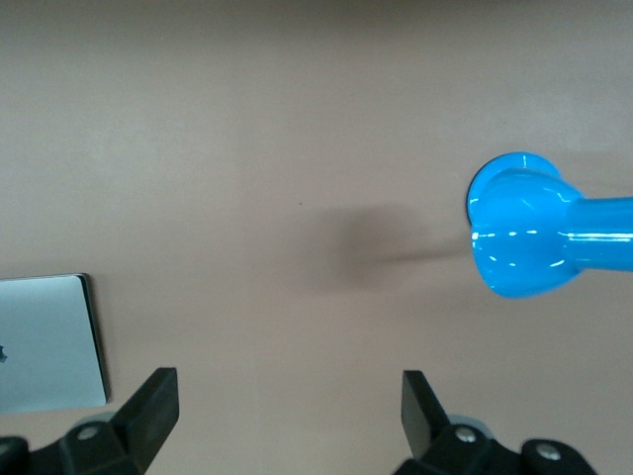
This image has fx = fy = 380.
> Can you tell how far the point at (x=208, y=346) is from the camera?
58.9 cm.
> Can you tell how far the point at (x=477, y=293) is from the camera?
58.0 cm.
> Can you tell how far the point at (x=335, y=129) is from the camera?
54.4 cm.
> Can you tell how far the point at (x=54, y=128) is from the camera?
54.2 cm.
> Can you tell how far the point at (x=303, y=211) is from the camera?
56.1 cm.
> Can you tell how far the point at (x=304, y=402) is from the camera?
60.3 cm.
